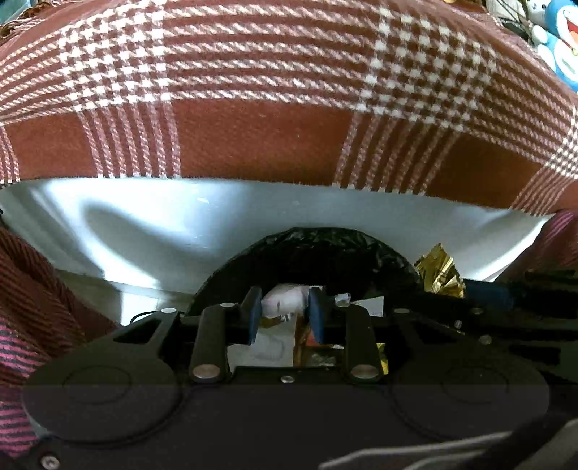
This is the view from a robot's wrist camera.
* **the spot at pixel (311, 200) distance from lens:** 30.7 centimetres.
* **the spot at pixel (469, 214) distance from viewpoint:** 30.4 centimetres.
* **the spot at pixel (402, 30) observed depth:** 11.1 centimetres.
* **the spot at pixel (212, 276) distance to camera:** 29.4 centimetres.
